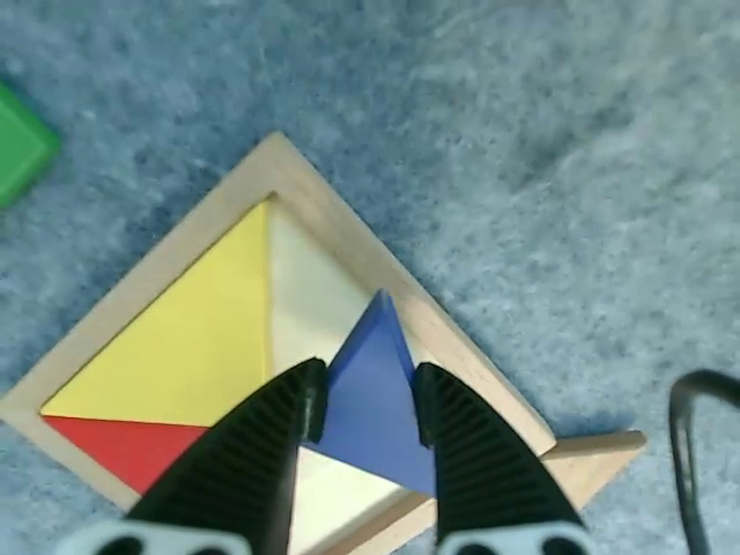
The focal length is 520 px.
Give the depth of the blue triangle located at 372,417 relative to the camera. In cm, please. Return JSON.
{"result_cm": 12.0}
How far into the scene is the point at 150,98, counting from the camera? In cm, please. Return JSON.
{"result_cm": 13.3}
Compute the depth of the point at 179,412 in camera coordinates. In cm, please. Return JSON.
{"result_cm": 15.5}
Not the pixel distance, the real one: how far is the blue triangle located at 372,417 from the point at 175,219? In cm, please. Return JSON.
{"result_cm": 7.7}
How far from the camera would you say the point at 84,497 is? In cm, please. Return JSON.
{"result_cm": 17.8}
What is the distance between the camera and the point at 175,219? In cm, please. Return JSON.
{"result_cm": 14.4}
